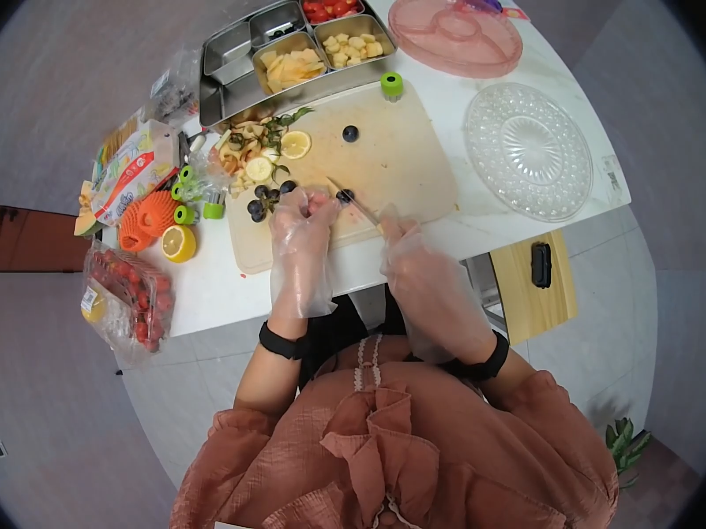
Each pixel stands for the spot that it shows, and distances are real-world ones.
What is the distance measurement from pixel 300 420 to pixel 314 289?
5.68 inches

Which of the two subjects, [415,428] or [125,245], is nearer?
[415,428]

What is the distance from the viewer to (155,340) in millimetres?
375

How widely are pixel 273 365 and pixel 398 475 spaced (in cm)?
21.4

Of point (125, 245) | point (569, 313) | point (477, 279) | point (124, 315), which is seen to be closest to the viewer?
point (124, 315)

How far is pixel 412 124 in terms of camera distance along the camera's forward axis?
1.151 feet

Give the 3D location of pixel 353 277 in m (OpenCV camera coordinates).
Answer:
(0.000, 0.017, 0.366)

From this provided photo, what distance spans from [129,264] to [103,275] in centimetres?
6.7

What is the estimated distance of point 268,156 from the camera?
1.226 feet

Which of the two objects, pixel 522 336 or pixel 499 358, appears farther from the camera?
pixel 522 336

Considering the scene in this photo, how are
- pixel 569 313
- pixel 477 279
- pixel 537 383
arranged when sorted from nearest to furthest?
pixel 537 383, pixel 569 313, pixel 477 279

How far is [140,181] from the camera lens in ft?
1.149

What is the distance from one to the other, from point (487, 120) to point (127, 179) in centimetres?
60.0

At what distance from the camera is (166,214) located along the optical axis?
0.357m

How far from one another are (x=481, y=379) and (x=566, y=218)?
0.853 feet

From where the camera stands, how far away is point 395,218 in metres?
0.319

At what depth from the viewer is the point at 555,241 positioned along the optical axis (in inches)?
22.65

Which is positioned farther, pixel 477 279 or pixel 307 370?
pixel 477 279

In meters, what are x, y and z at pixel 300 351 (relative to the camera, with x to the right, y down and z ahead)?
(-0.068, 0.113, 0.337)

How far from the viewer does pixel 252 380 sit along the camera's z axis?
1.017 ft

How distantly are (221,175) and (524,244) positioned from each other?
683 millimetres

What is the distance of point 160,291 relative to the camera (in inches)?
15.26

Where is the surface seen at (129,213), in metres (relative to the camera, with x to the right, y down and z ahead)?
(-0.396, -0.095, 0.358)
